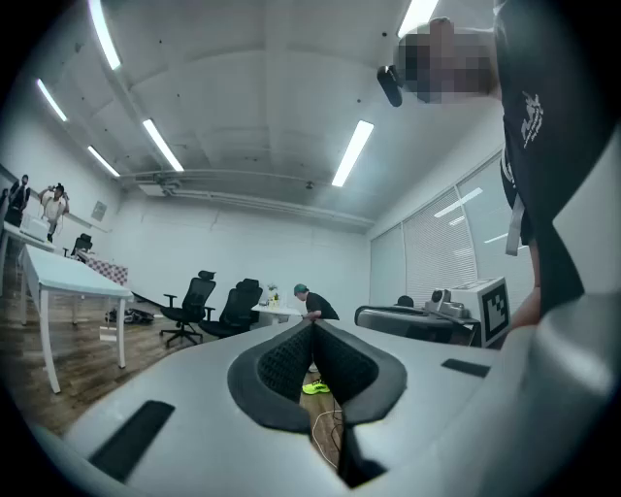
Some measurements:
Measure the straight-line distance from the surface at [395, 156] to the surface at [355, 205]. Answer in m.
About 1.57 m

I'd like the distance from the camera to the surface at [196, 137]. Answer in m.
About 2.18 m

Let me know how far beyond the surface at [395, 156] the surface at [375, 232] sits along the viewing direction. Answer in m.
About 1.00 m

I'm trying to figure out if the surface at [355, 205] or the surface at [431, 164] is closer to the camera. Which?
The surface at [431, 164]

